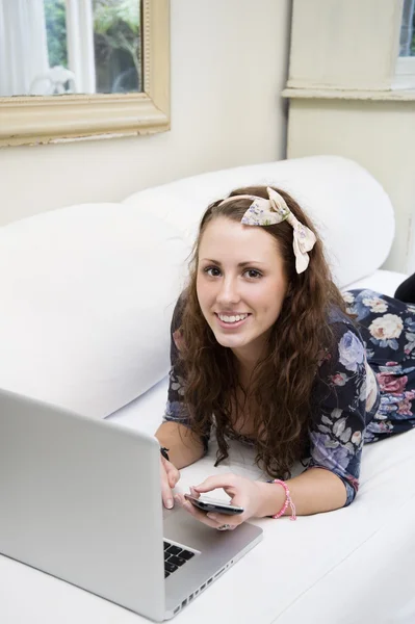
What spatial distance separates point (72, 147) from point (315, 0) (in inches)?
42.9

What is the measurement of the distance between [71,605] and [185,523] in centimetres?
22

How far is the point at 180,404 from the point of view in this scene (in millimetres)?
1327

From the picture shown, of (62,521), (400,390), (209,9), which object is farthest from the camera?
(209,9)

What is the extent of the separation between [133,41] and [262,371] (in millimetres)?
1021

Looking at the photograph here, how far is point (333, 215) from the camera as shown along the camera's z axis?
2.05m

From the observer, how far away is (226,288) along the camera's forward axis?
1108 mm

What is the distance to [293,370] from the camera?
1186mm

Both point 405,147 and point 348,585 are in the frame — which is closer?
point 348,585

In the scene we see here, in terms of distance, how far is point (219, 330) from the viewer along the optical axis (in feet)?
3.69

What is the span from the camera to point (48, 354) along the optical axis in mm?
1248

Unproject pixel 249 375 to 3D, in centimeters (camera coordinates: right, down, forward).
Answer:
(7, 11, 129)

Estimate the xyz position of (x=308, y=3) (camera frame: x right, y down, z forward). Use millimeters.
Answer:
(325, -995, 2379)

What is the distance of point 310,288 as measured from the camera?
1187 mm

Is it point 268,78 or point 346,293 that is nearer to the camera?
point 346,293

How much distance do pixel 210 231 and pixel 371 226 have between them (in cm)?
115

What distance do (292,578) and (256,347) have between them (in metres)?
0.40

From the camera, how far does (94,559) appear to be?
0.90 m

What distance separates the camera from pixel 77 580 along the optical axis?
0.94 metres

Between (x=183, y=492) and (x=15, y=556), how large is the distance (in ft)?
1.00

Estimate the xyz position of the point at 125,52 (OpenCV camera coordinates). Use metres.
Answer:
(-0.20, -0.64, 1.81)

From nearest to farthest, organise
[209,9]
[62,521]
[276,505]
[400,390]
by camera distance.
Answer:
[62,521]
[276,505]
[400,390]
[209,9]

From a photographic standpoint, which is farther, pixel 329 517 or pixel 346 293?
pixel 346 293
